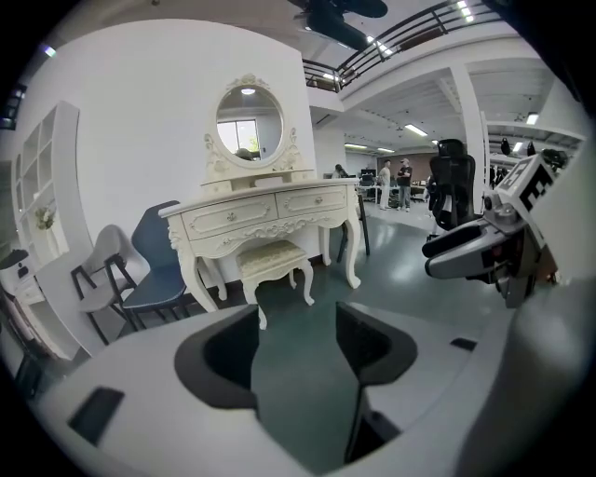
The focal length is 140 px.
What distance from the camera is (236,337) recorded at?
2.39 inches

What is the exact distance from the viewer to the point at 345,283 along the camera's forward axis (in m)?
0.994

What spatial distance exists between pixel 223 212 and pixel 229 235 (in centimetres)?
9.2

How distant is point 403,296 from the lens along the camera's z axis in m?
0.773

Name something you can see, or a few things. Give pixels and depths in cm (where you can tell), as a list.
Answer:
- cream stool (273,261): 65.4 cm
- cream dressing table (265,216): 59.0 cm
- blue chair (154,270)
- grey chair (93,279)

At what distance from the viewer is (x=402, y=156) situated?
4.376 meters

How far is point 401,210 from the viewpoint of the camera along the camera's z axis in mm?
3501

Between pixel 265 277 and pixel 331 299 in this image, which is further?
pixel 331 299

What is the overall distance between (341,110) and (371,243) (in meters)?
2.748

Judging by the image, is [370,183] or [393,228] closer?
[393,228]

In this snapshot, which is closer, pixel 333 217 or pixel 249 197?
pixel 249 197

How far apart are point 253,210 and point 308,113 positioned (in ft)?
2.996

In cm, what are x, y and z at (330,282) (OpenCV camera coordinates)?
(24.2, 34.0, 102.7)

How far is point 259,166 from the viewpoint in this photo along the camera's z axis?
817 millimetres

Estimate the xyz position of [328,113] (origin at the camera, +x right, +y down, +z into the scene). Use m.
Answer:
(0.620, -2.599, 2.310)

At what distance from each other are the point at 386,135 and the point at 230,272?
18.201 ft

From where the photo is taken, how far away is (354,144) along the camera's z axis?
407.9 cm

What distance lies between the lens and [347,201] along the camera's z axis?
0.722 m
